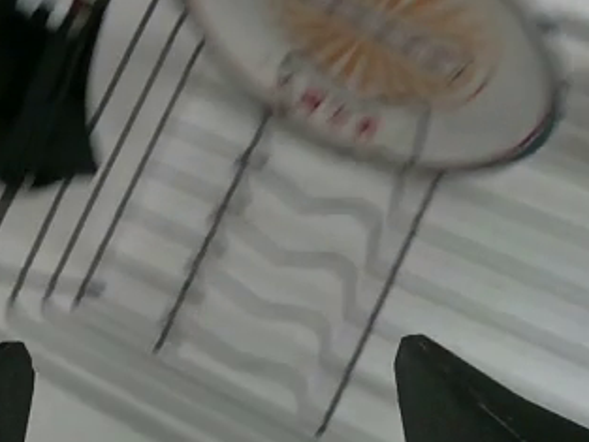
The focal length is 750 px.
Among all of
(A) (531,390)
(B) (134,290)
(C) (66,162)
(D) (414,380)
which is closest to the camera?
(D) (414,380)

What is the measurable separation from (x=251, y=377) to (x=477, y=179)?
0.181 m

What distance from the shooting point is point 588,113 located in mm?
459

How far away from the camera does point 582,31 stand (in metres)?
0.474

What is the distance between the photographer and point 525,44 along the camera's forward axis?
1.033 feet

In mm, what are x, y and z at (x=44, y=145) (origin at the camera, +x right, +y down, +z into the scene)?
(-116, -35, 338)

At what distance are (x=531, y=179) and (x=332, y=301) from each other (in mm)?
138

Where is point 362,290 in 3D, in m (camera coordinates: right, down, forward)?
(0.040, 0.042, 0.450)

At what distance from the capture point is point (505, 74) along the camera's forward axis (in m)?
0.325

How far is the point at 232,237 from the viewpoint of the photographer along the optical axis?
47.0 centimetres

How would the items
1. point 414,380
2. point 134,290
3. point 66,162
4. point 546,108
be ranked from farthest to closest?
point 134,290
point 66,162
point 546,108
point 414,380

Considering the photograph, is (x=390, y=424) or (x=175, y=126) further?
(x=175, y=126)

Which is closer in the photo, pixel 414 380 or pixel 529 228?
pixel 414 380

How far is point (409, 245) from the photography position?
45.1 cm

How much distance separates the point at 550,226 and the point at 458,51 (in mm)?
161

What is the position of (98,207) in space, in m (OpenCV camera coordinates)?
(-0.130, -0.009, 0.487)

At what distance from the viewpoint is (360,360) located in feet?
1.445

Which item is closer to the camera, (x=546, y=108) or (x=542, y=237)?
(x=546, y=108)

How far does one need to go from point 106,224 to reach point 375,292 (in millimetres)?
180

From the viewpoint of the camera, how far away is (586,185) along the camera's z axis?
1.469ft

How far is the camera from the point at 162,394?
450mm

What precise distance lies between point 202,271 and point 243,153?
3.17 inches

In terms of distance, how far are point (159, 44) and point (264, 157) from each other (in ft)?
0.372
